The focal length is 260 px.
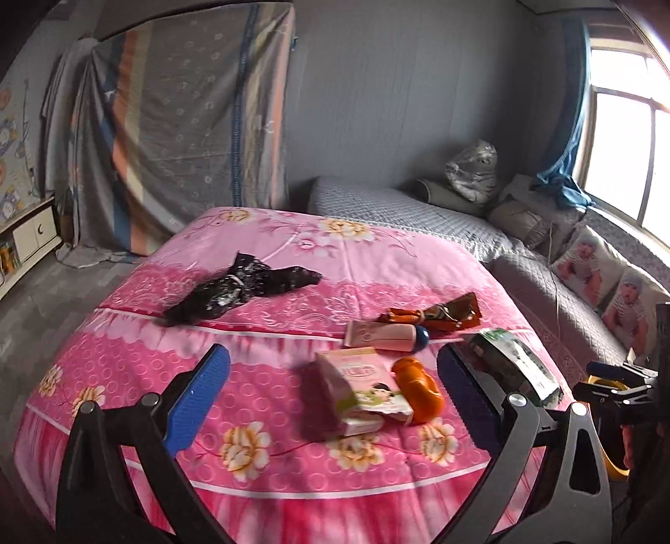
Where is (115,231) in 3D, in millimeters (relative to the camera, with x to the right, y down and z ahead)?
(-1493, -274, 1256)

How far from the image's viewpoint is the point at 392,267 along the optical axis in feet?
1.561

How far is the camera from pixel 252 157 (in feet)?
4.073

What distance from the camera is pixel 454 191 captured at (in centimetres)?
172.3

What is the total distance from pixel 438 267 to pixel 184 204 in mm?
1413

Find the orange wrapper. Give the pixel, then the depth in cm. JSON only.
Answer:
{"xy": [443, 315], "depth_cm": 31.8}

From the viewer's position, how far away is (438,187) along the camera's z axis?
172.5 cm

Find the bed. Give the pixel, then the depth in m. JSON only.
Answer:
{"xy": [260, 473], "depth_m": 0.146}

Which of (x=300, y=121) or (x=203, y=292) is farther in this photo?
(x=300, y=121)

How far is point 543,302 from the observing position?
794 millimetres

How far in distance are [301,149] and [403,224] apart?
1066mm

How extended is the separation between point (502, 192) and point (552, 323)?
1.451 metres

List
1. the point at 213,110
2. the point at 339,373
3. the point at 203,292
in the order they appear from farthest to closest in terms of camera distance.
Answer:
the point at 213,110, the point at 203,292, the point at 339,373

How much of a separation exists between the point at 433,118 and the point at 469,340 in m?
1.948

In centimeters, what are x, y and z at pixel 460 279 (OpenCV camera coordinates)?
(24.4, 1.5, 46.0)

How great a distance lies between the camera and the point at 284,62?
40.84 inches

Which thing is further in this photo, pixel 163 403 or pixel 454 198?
pixel 454 198

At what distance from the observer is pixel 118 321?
0.236 metres

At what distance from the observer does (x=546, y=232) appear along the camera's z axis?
4.103 ft
